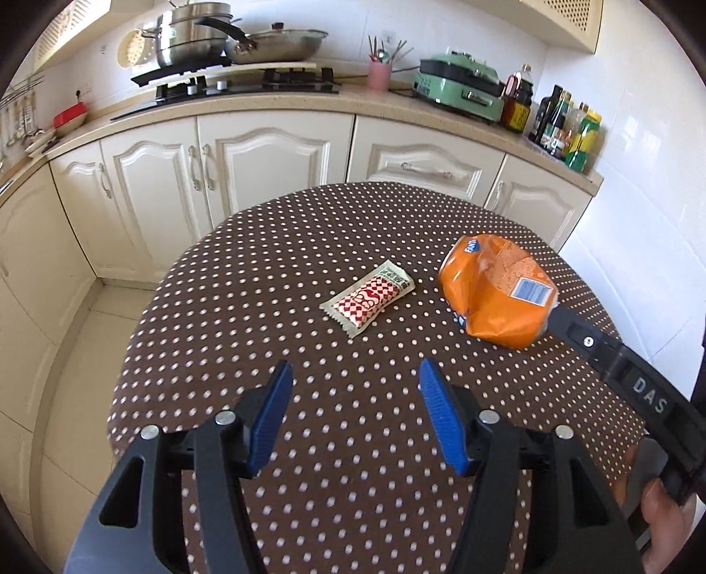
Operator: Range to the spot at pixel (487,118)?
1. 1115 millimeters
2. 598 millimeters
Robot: 2
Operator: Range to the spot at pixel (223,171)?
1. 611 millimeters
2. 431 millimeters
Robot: 1
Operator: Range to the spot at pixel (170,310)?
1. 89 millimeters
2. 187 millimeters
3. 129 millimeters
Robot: 2
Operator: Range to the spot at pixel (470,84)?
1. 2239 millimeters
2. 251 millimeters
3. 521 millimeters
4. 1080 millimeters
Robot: 3
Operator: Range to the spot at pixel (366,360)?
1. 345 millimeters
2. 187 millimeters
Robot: 2
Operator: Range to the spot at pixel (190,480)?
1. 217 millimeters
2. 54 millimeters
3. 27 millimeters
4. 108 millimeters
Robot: 4
